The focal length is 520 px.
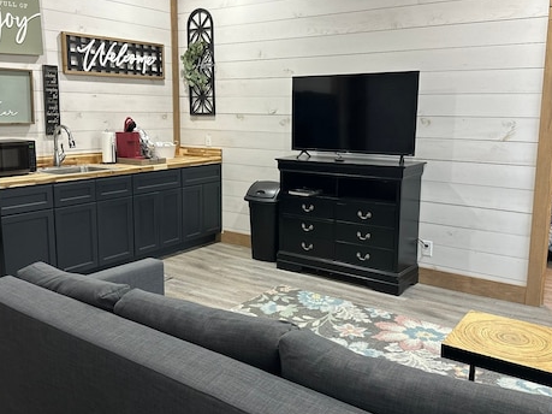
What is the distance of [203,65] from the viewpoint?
18.0 feet

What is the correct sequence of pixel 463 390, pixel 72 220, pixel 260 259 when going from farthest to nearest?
1. pixel 260 259
2. pixel 72 220
3. pixel 463 390

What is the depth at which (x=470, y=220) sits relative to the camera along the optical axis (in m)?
4.21

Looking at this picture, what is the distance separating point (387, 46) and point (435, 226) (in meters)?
1.56

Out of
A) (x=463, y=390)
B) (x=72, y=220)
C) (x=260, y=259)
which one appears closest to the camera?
(x=463, y=390)

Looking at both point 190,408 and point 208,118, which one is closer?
point 190,408

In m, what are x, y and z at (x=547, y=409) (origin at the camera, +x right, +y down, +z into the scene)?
(0.57, 0.43, 1.14)

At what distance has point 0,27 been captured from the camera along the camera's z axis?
4.05m

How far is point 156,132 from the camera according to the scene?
5607mm

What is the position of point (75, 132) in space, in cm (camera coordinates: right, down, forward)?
(-186, -69, 477)

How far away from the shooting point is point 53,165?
180 inches

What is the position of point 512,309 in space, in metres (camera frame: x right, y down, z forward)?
(1.73, 0.75, 3.92)

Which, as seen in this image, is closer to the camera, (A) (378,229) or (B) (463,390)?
(B) (463,390)

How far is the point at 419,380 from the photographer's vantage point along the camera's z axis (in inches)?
50.8

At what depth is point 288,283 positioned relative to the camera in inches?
174

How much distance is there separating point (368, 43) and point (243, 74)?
1372mm

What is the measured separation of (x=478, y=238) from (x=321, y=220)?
4.11 feet

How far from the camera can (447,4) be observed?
406cm

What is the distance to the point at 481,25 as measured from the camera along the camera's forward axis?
395 cm

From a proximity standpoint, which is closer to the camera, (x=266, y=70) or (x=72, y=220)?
(x=72, y=220)

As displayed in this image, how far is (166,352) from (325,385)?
1.58 ft

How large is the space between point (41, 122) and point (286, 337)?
12.4 ft

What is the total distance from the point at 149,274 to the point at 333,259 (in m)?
2.14
